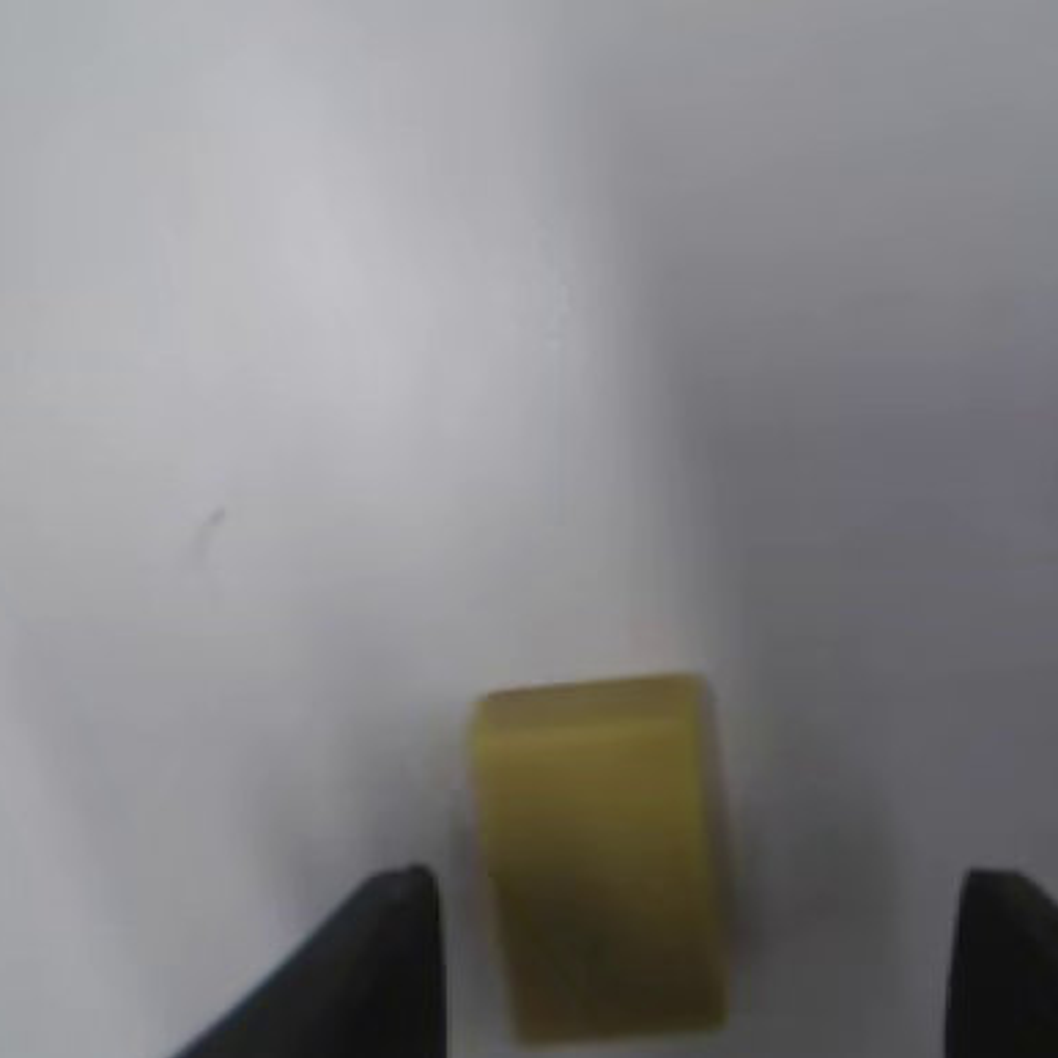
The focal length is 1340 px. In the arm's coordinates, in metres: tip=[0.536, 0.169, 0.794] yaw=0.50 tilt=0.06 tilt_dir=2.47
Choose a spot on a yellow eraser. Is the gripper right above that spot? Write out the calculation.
Yellow eraser: pixel (593, 774)
Going straight down, the gripper lands at: (691, 913)
Error right in the picture ≈ -0.009 m
Error up in the picture ≈ 0.014 m
Picture right, in the arm's axes = (cos(yaw), sin(yaw)) = (cos(0.50), sin(0.50)) = (0.878, 0.479)
Picture up, in the arm's axes = (-sin(yaw), cos(yaw)) = (-0.479, 0.878)
Move = error right × picture right + error up × picture up = -0.009 × (0.878, 0.479) + 0.014 × (-0.479, 0.878) = (-0.015, 0.008) m
Target = tip + move = (0.536, 0.169) + (-0.015, 0.008) = (0.521, 0.177) m
Length of the move = √((-0.015)² + 0.008²) = 0.017 m
Lined up (within 0.02 m)? 0.017 < 0.02, so yes
